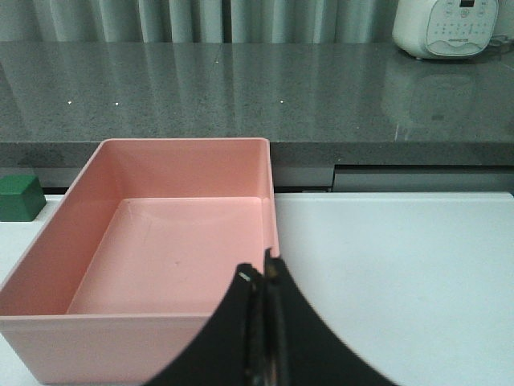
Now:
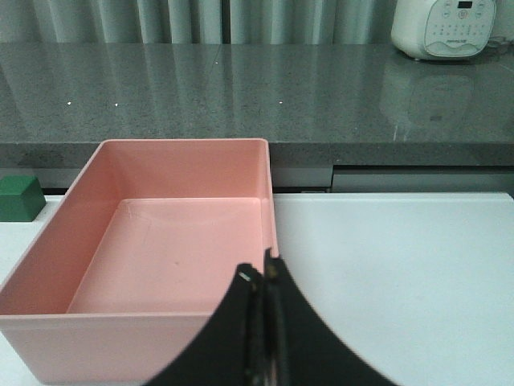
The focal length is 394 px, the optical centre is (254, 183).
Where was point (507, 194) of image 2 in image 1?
[508, 193]
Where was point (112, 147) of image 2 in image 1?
[112, 146]
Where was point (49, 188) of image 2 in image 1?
[49, 188]
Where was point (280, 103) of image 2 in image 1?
[281, 102]
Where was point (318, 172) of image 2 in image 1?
[319, 171]
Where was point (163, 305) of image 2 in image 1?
[163, 305]
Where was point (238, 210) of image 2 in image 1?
[239, 209]
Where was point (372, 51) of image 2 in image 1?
[373, 50]
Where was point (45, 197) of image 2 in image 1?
[45, 196]
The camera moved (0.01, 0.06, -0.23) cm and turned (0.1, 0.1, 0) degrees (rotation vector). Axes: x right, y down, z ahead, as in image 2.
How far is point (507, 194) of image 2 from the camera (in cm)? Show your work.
In image 1: (508, 193)
Lens distortion: small
With the camera's turn undone = (508, 193) rotated by (-0.1, -0.1, 0) degrees = (507, 194)
Disparity in x = 507 - 507 = 0 px, too small to triangulate
Depth ~ 63.8 cm
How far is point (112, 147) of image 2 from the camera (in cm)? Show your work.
In image 1: (112, 146)
Lens distortion: small
With the camera's turn undone = (112, 146) rotated by (-0.1, -0.1, 0) degrees = (111, 147)
Disparity in x = 111 - 112 = -1 px, too small to triangulate
Depth ~ 57.0 cm
